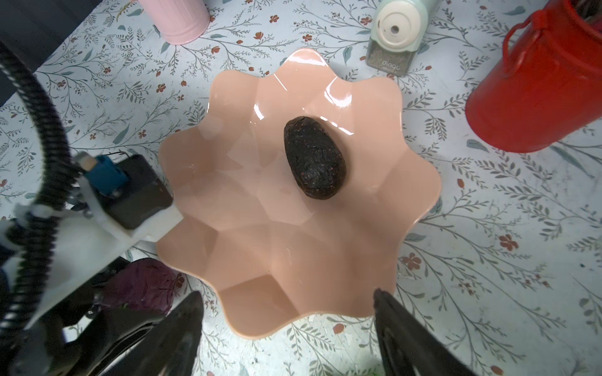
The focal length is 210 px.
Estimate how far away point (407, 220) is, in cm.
17.0
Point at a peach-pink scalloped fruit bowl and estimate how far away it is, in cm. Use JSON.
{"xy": [291, 256], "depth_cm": 20.8}
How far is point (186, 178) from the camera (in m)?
0.22
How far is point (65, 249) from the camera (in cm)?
11.2
